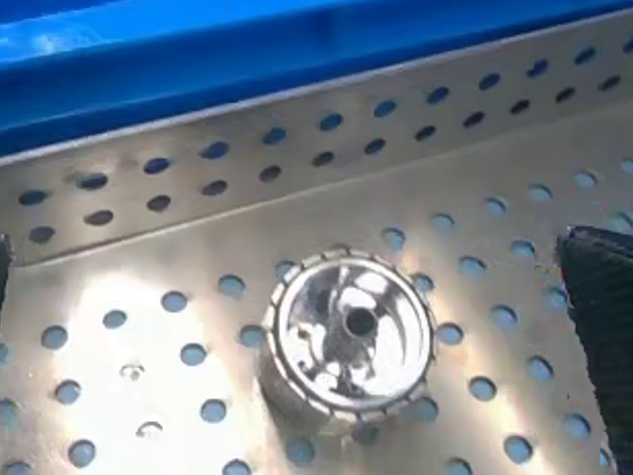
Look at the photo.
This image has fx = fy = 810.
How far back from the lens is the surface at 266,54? 0.200 metres
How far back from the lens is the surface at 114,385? 0.191 metres
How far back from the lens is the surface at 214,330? 0.203 metres
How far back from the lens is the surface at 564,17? 0.233 metres
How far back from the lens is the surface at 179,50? 0.190 metres
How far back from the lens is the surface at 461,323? 0.214 metres
